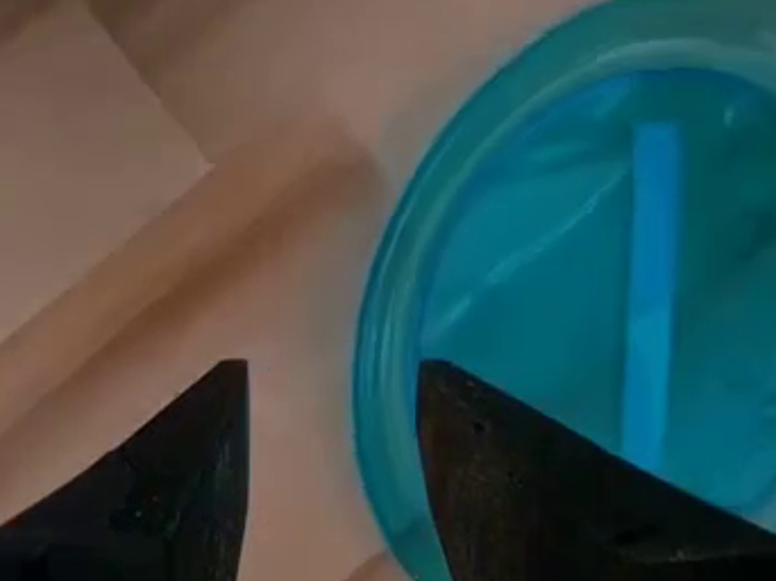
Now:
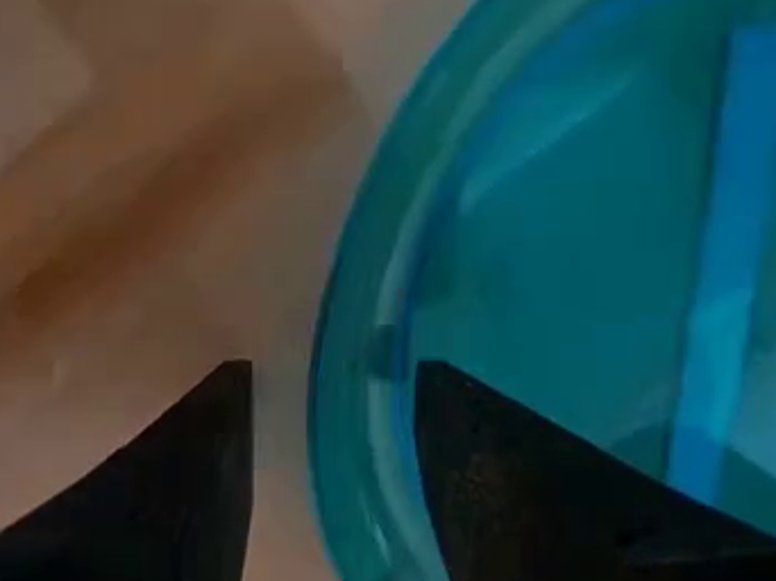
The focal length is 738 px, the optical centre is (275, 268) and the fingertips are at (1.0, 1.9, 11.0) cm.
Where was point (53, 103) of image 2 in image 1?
[179, 183]
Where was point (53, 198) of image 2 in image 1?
[176, 246]
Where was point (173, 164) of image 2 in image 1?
[257, 222]
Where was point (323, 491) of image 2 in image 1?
[363, 454]
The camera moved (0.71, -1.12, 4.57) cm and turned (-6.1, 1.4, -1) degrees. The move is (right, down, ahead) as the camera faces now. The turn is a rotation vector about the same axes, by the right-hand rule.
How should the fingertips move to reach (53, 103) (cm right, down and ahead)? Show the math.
Match in image 1: (179, 183)
Lens distortion: small
With the camera's turn undone = (179, 183) rotated by (6.1, -1.4, 1) degrees = (161, 100)
Shift in x = 161 − 53 = 108 px
Pixels from centre = 161 − 275 = -114 px
Depth = (focal length × move right − pixels from centre × move ahead) / shift = (738 × 0.71 − (-114) × 4.57) / 108 = (523.98 − (-520.98)) / 108 = 1044.96 / 108 = 9.7 cm
Right of the camera = (x − centre x) × depth / focal length = (53 − 275) × 9.7 / 738 = -2.9 cm
Down from the camera = (y − centre y) × depth / focal length = (103 − 268) × 9.7 / 738 = -2.2 cm
From the fingertips = (right, down, depth) − fingertips = (-2.9, -2.2, 9.7) − (1.0, 1.9, 11.0) = (-3.9, -4.1, -1.3) cm
Between the fingers? no
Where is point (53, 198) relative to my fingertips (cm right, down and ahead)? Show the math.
Match in image 1: (176, 246)
Lens distortion: small
With the camera's turn undone = (176, 246) rotated by (6.1, -1.4, 1) degrees = (158, 165)
Shift in x = 158 − 53 = 105 px
Pixels from centre = 158 − 275 = -117 px
Depth = (focal length × move right − pixels from centre × move ahead) / shift = (738 × 0.71 − (-117) × 4.57) / 105 = (523.98 − (-534.69)) / 105 = 1058.67 / 105 = 10.1 cm
Right of the camera = (x − centre x) × depth / focal length = (53 − 275) × 10.1 / 738 = -3.0 cm
Down from the camera = (y − centre y) × depth / focal length = (198 − 268) × 10.1 / 738 = -1.0 cm
From the fingertips = (right, down, depth) − fingertips = (-3.0, -1.0, 10.1) − (1.0, 1.9, 11.0) = (-4.0, -2.9, -0.9) cm
Between the fingers? no
